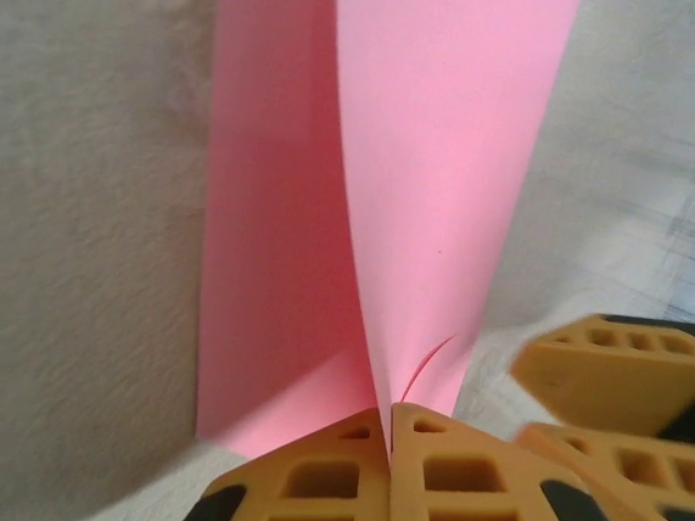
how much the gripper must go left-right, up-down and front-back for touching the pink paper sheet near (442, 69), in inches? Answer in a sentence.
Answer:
The hand-frame displacement from the fingertips to the pink paper sheet near (442, 69) is 0.4 inches to the right, 2.5 inches up and 1.3 inches forward.
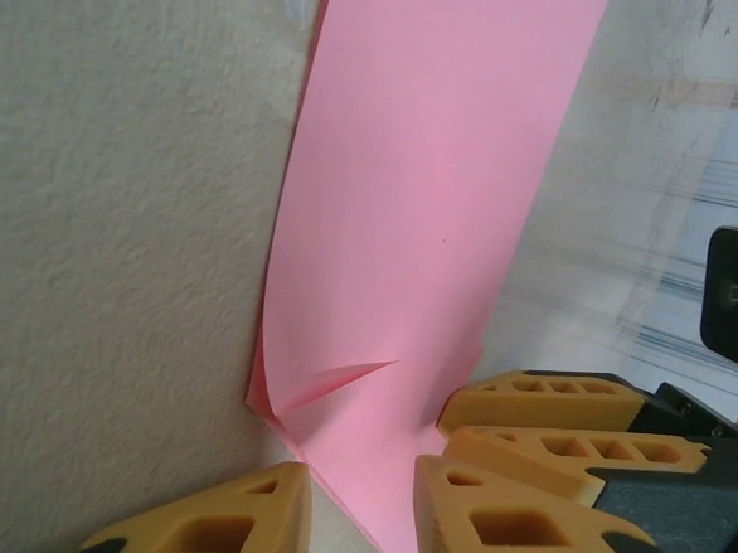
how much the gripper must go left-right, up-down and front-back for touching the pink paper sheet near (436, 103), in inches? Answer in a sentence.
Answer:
The hand-frame displacement from the fingertips to the pink paper sheet is 0.6 inches to the right, 2.5 inches up and 1.5 inches forward.
